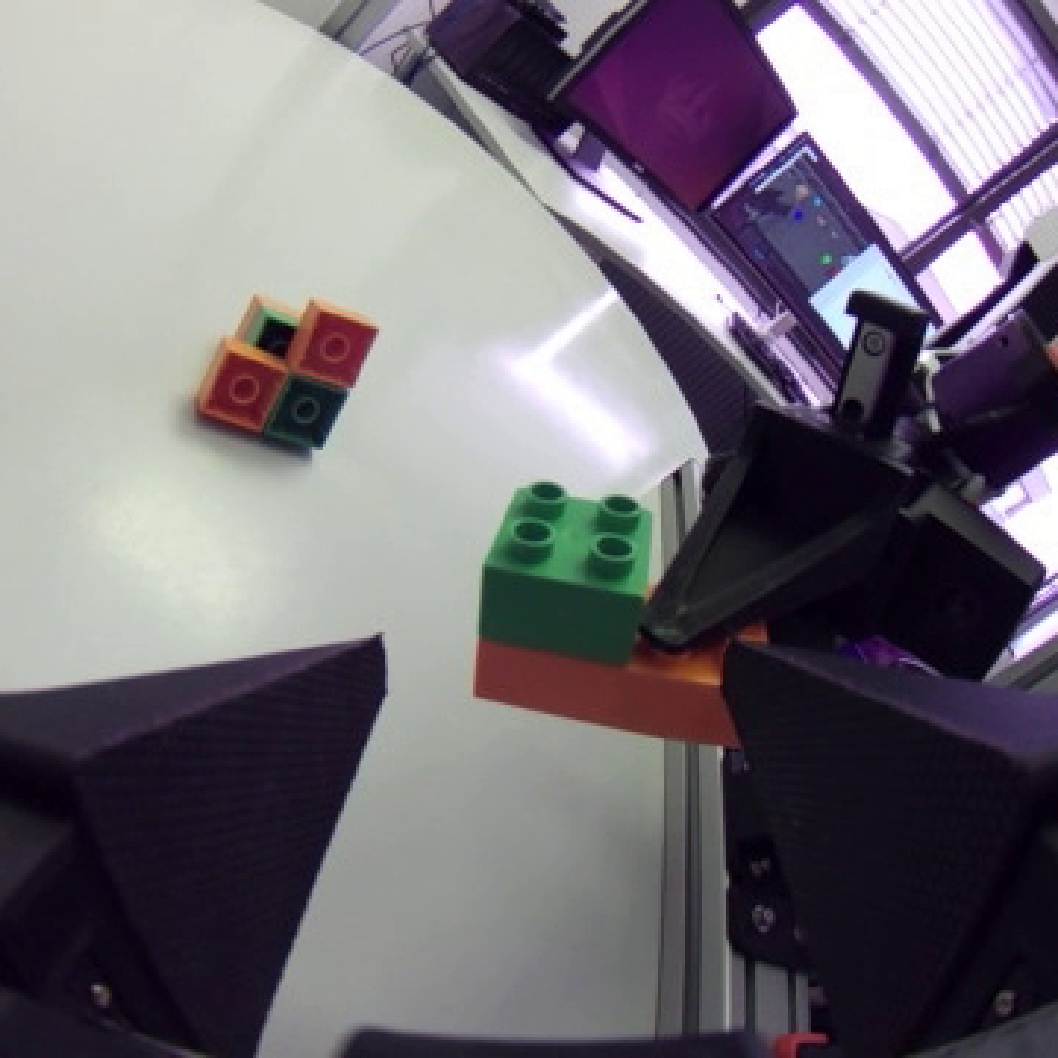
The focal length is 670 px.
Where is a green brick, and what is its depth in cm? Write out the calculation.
Pixel: (568, 565)
Opposite edges: (487, 555), (643, 585)
Apparent size = √((643 - 487)² + (585 - 555)²) = 159 px
Real size ≈ 3.0 cm
Distance from the camera = focal length · real size / apparent size = 670 · 3.0 / 159 = 12.6 cm
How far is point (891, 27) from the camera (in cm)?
187.3
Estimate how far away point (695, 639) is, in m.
0.129
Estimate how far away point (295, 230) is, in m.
0.416
